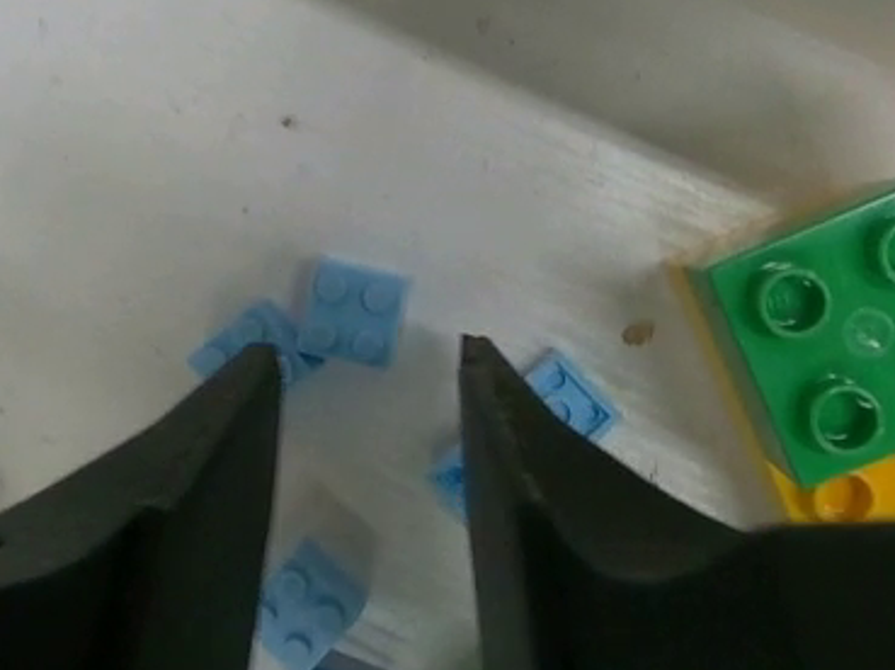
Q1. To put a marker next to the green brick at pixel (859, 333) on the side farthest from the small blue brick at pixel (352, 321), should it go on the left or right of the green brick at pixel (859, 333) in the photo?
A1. Right

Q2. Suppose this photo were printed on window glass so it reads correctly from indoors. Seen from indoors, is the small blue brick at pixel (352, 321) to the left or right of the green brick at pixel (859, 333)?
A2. Left

